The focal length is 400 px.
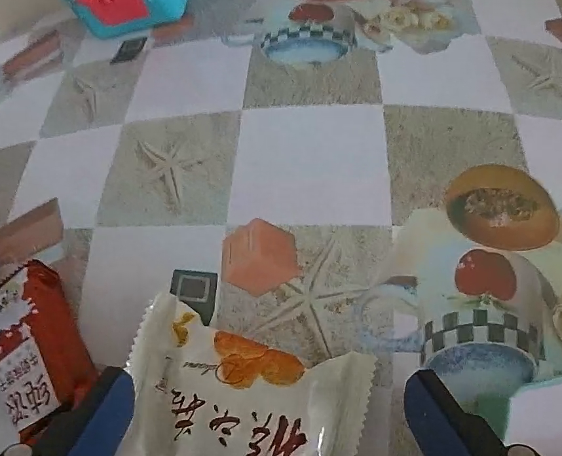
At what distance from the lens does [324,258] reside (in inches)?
6.05

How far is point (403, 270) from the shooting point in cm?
14.7

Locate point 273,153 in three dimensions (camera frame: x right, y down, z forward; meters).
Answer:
(-0.003, -0.033, 0.176)

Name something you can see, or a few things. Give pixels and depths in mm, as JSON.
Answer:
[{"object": "checked tablecloth", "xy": [312, 154], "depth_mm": 173}]

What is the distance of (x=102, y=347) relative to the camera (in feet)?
0.499

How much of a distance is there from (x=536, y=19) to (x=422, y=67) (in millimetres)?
103

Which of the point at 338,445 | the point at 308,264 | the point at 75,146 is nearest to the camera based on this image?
the point at 338,445

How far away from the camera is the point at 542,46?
184 millimetres

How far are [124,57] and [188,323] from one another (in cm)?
18.2

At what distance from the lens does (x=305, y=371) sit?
0.119 metres

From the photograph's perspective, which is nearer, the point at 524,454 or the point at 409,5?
the point at 524,454

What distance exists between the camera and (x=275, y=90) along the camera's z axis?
192 millimetres

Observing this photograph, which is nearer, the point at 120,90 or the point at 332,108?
the point at 332,108

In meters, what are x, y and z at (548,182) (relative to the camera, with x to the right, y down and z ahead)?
(0.120, -0.023, 0.152)

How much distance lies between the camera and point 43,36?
0.863 feet

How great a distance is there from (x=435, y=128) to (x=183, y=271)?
127 mm

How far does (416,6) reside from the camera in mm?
206

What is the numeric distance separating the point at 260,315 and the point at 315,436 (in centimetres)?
5.2
